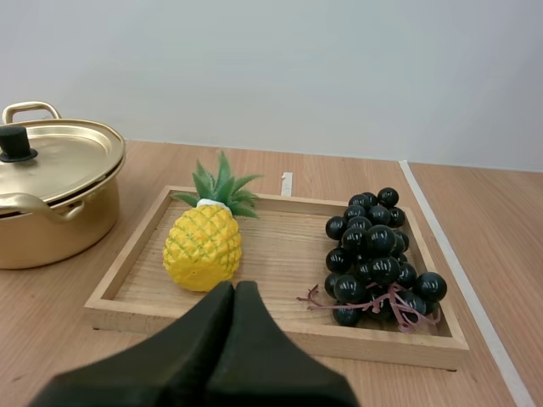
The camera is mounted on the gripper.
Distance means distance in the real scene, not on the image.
Q: How far from pixel 19,249 is pixel 161,344?
A: 265 mm
Q: Could you estimate how far pixel 19,249 is from the camera?
A: 261 mm
Q: what is distance between pixel 489,223 and pixel 456,290
A: 129 mm
Q: Work out how far pixel 122,348 is from the camera's viewpoint.
A: 229 mm
Q: What is the distance between the camera and pixel 456,290?
A: 287 mm
Q: Between pixel 51,20 and pixel 168,257, what's the distance?
A: 377 mm
Q: Give me the range from the camera to pixel 51,20.
A: 406 mm
